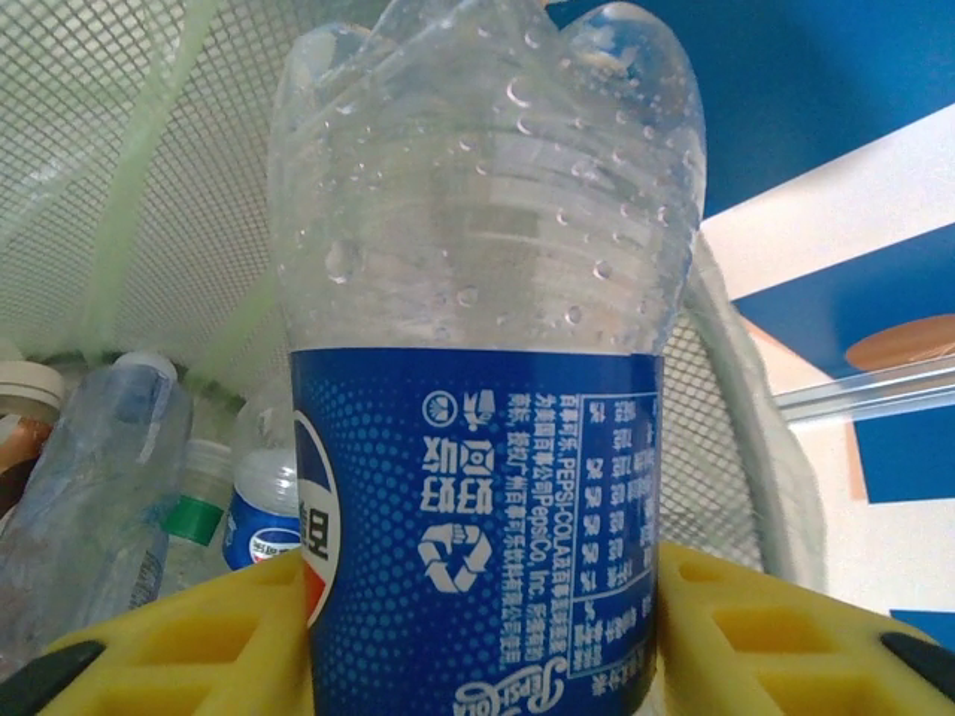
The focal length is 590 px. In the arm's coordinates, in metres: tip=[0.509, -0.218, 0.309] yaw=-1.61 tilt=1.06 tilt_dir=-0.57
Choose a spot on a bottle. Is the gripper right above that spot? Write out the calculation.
Bottle: pixel (84, 537)
Where the gripper would land: (488, 575)
Error right in the picture ≈ -0.026 m
Error up in the picture ≈ 0.021 m
Picture right, in the arm's axes = (cos(yaw), sin(yaw)) = (cos(-1.61), sin(-1.61)) = (-0.039, -0.999)
Picture up, in the arm's axes = (-sin(yaw), cos(yaw)) = (0.999, -0.039)
Move = error right × picture right + error up × picture up = -0.026 × (-0.039, -0.999) + 0.021 × (0.999, -0.039) = (0.022, 0.025) m
Goal = tip + move = (0.509, -0.218) + (0.022, 0.025) = (0.531, -0.193) m
Distance to move = √(0.022² + 0.025²) = 0.033 m
Lined up (within 0.02 m)? 0.033 ≥ 0.02, so no
